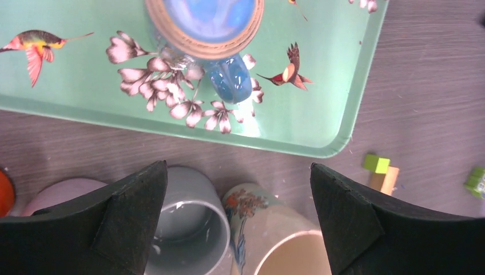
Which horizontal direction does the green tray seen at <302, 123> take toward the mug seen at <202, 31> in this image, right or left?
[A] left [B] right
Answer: A
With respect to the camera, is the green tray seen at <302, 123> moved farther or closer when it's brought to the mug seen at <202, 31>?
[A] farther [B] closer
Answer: B
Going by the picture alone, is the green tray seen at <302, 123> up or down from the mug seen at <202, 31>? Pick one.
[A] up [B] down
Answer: B
